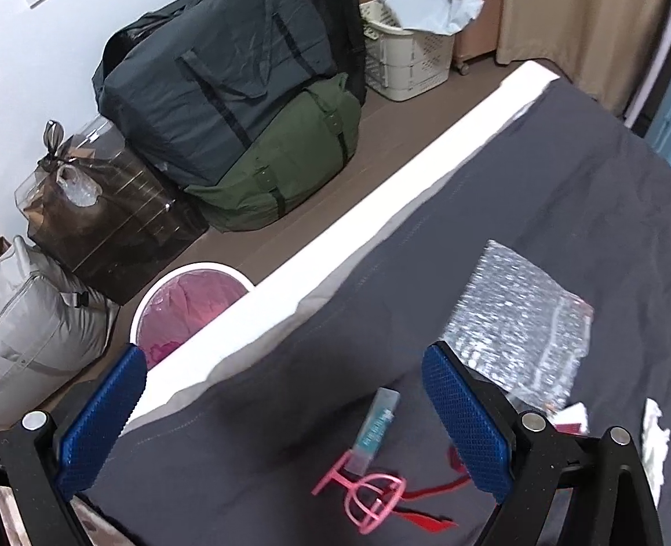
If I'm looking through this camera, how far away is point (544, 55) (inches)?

47.8 inches.

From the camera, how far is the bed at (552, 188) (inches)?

14.5 inches.

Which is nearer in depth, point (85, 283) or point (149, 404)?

Point (149, 404).

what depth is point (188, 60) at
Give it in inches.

20.8 inches.

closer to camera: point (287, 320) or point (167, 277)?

Point (287, 320).

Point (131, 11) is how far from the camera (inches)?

21.8 inches.

